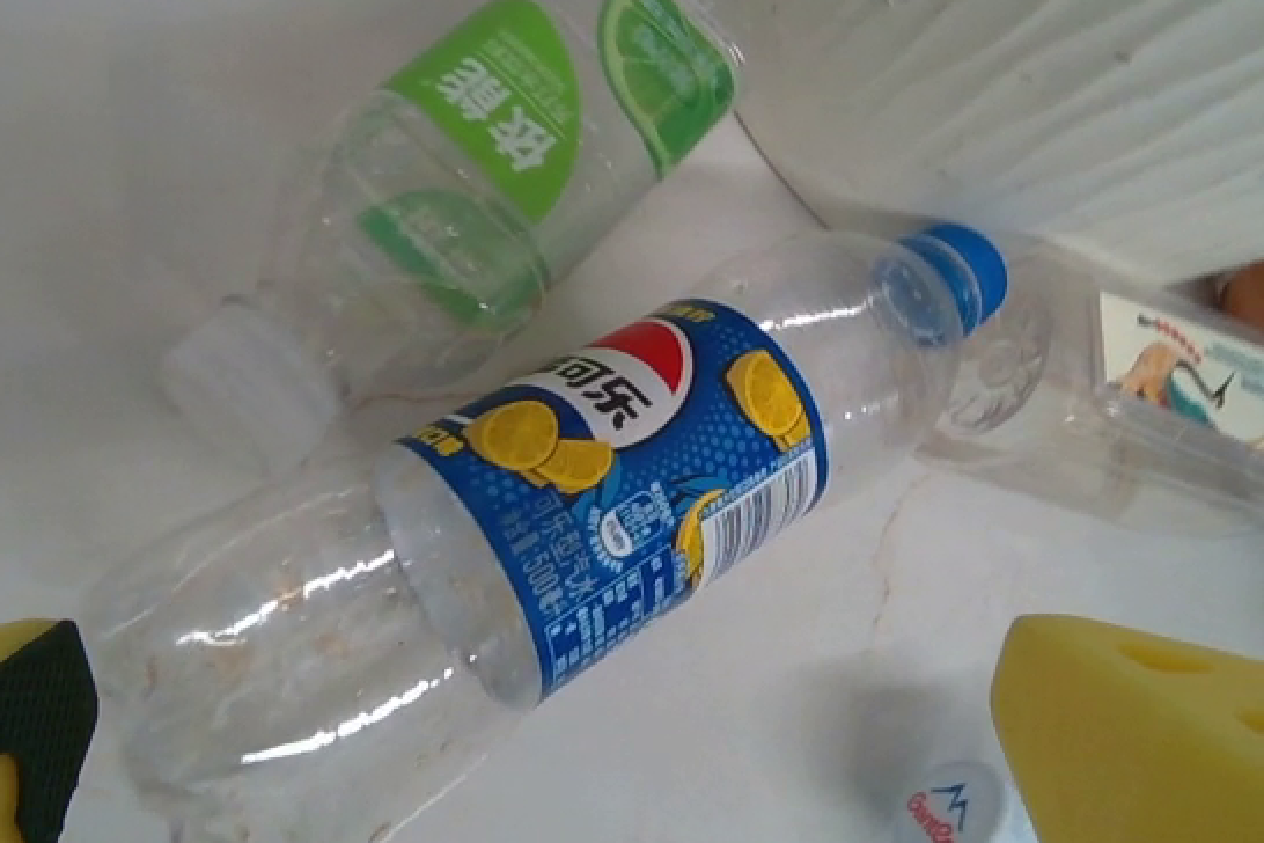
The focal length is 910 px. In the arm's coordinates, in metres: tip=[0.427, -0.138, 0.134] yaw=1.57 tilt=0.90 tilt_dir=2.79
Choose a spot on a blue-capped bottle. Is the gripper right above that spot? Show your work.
Blue-capped bottle: pixel (316, 656)
Spot straight below the gripper: (394, 671)
Offset right in the picture ≈ -0.012 m
Offset up in the picture ≈ 0.002 m
Picture right, in the arm's axes = (cos(yaw), sin(yaw)) = (cos(1.57), sin(1.57)) = (0.001, 1.000)
Picture up, in the arm's axes = (-sin(yaw), cos(yaw)) = (-1.000, 0.001)
Move = offset right × picture right + offset up × picture up = -0.012 × (0.001, 1.000) + 0.002 × (-1.000, 0.001) = (-0.002, -0.012) m
Target = tip + move = (0.427, -0.138) + (-0.002, -0.012) = (0.425, -0.150) m
Length of the move = √((-0.002)² + (-0.012)²) = 0.012 m
Lined up (within 0.02 m)? 0.012 < 0.02, so yes
